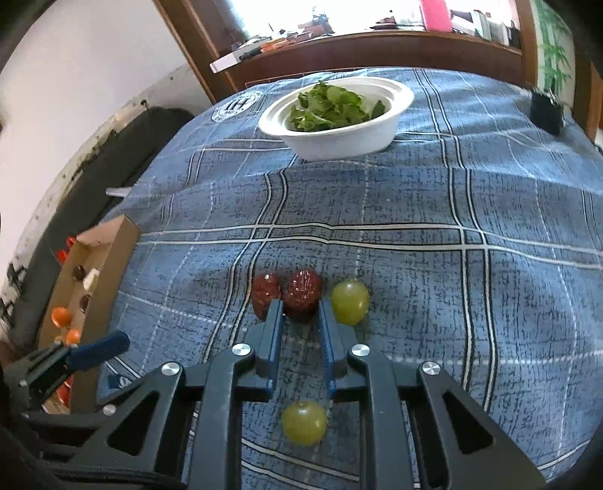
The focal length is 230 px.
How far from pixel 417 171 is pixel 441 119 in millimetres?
123

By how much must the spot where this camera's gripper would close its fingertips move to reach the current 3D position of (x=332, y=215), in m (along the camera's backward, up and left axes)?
(-0.041, 0.061, -0.024)

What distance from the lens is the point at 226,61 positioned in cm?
70.5

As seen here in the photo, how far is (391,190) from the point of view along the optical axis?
0.532 ft

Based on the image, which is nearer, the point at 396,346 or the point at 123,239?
the point at 396,346

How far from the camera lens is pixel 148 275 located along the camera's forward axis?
0.682 feet

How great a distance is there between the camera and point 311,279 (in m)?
0.13

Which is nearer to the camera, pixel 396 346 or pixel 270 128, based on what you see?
pixel 396 346

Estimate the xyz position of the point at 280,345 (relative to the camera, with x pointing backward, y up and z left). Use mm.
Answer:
(-88, -39, 8)

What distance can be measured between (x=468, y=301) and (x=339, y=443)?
0.10 m

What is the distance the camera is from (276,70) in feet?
2.20

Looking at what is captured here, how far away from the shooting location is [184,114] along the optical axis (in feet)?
3.34

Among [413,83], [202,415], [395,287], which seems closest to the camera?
[202,415]

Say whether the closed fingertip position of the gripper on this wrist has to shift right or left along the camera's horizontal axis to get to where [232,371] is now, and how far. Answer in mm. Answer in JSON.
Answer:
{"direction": "left", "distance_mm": 23}

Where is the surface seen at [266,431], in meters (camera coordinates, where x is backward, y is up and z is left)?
(-0.099, -0.101, 0.018)

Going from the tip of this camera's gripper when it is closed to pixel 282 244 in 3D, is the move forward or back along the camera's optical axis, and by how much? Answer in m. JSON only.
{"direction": "forward", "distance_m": 0.039}

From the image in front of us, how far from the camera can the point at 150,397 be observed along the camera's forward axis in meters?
0.05

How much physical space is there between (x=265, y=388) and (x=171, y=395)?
0.03 metres

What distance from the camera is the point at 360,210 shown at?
0.536ft

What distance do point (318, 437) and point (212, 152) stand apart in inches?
12.74

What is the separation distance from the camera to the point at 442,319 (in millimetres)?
104

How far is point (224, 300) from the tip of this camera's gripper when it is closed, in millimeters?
62

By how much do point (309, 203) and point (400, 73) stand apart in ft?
1.12

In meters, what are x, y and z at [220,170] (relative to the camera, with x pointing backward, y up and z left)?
(-0.270, 0.098, 0.098)

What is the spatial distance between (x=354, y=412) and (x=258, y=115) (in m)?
0.43

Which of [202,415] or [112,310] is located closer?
[202,415]

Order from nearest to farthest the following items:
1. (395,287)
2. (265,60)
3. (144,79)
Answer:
(395,287)
(265,60)
(144,79)
